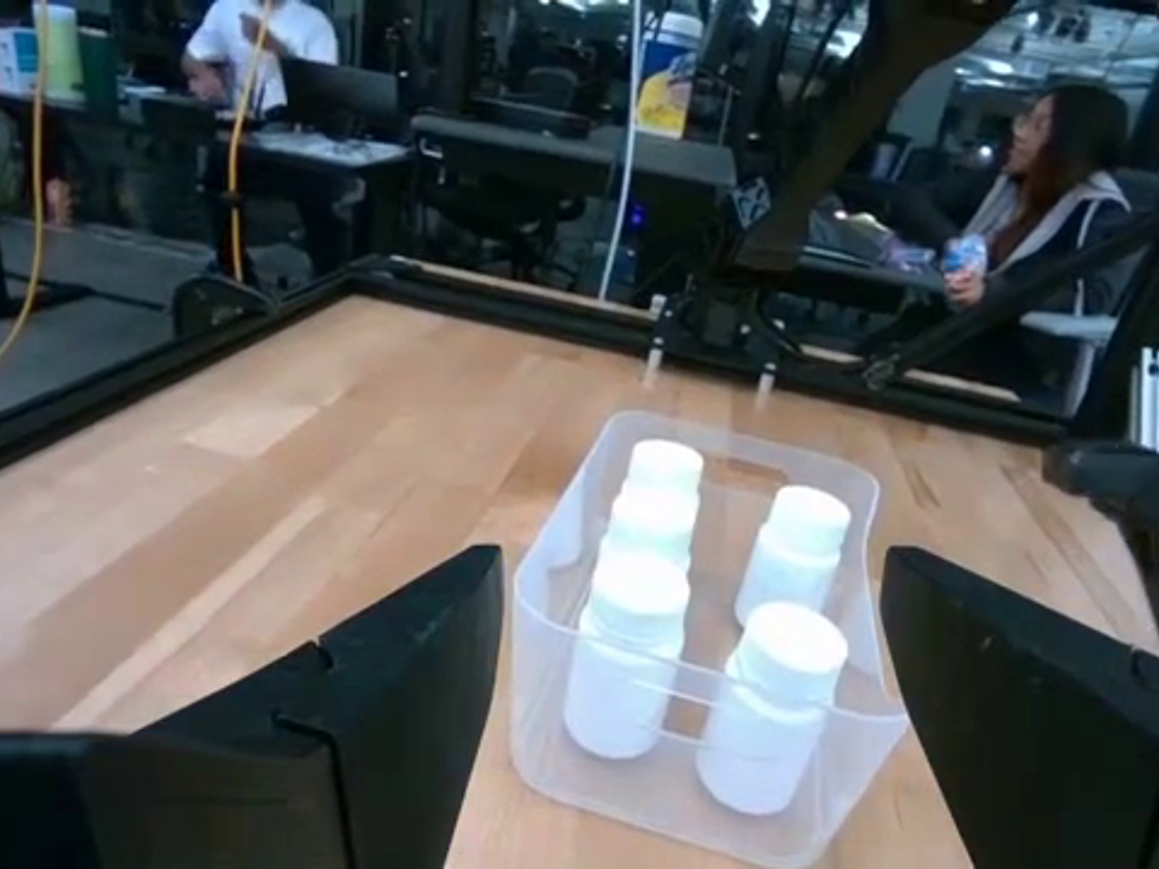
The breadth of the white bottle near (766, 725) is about 3.3 cm.
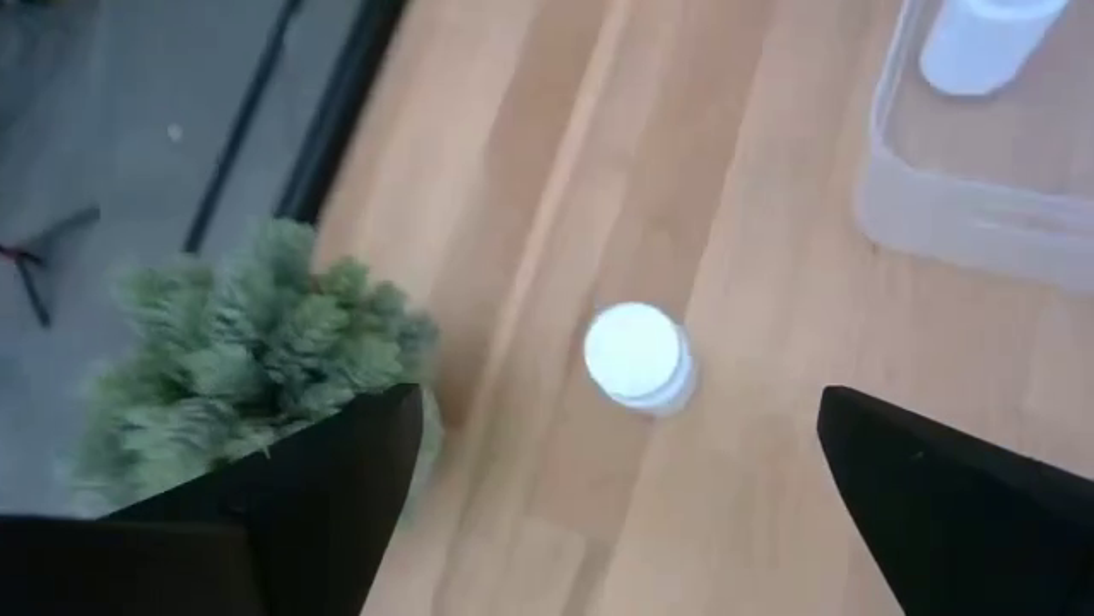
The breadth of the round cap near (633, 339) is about 3.4 cm.
